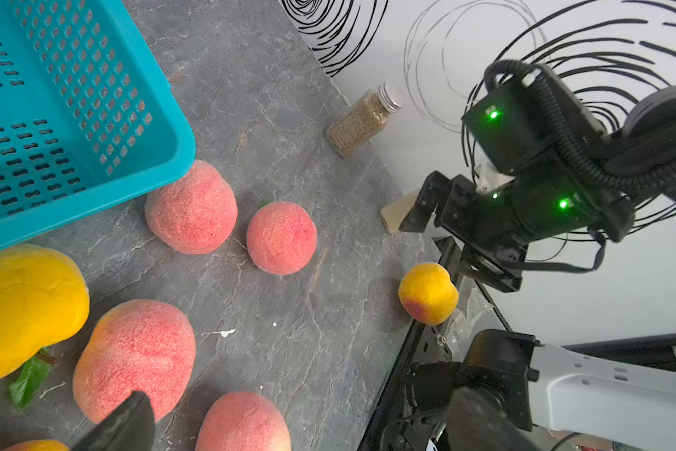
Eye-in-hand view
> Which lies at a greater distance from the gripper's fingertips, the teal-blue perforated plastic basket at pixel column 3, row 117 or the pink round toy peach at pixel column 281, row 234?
the teal-blue perforated plastic basket
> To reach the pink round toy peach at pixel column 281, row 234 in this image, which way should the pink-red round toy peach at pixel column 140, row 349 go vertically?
up
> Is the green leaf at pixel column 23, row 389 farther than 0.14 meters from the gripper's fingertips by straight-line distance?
yes
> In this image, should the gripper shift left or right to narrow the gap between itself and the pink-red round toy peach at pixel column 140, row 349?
left
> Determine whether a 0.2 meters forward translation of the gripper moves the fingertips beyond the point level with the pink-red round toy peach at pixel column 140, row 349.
yes
